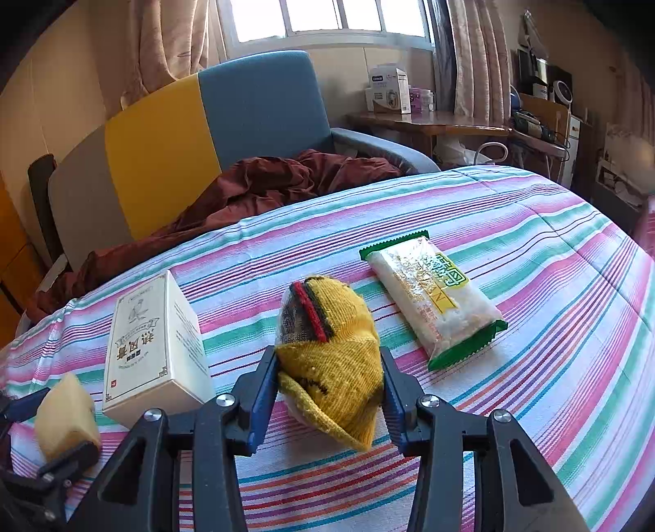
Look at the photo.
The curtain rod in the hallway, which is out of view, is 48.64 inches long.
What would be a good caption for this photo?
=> Robot gripper reaching for knitted fabric
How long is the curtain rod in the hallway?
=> The curtain rod in the hallway is 48.64 inches long.
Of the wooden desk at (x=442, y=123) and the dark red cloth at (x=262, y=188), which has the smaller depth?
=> dark red cloth
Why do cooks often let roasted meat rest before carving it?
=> Resting helps the meat hold on to its juices when it is cut.
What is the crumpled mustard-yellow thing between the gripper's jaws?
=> It looks like a bunched-up piece of knitted fabric with a dark patch and a red strip.
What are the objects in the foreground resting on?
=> They are resting on a surface covered with a colourful striped cloth.
